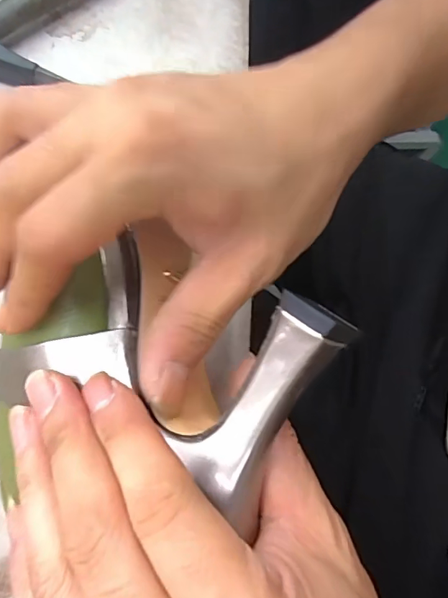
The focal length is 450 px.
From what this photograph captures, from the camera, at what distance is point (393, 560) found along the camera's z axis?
1.076ft

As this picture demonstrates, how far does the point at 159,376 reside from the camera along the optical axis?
15.4 centimetres

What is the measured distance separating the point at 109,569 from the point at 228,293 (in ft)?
0.281

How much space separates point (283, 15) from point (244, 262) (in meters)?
0.818

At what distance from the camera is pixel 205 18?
11.75 inches

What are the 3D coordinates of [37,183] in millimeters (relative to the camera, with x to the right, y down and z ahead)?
(-63, -40, 143)

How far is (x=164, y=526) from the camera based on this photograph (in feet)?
0.411

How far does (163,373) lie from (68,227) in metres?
0.058

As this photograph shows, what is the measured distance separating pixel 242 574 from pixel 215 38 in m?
0.303

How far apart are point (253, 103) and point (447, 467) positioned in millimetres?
291

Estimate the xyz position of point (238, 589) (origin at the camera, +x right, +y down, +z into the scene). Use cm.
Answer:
(0.3, 6.9, 12.0)

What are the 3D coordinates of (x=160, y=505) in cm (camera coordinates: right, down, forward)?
(-1.8, 5.4, 12.7)

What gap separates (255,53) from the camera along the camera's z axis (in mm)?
852

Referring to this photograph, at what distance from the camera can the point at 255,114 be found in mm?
150

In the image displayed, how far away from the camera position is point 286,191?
15.2 cm

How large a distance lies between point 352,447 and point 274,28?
2.530 ft

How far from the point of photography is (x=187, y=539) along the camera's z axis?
0.405ft

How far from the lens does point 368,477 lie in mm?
346
